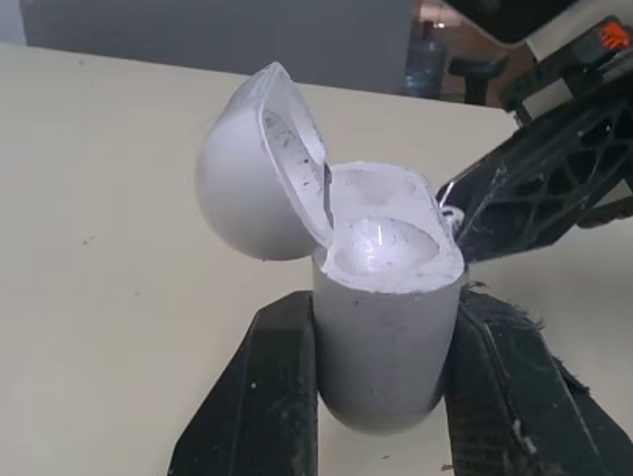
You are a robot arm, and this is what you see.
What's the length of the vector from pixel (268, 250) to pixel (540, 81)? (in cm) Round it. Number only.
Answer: 14
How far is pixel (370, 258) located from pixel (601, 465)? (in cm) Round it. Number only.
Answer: 4
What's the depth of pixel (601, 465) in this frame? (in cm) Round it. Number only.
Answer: 6
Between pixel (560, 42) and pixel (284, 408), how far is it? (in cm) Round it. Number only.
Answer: 18
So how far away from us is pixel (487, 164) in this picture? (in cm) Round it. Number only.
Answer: 18
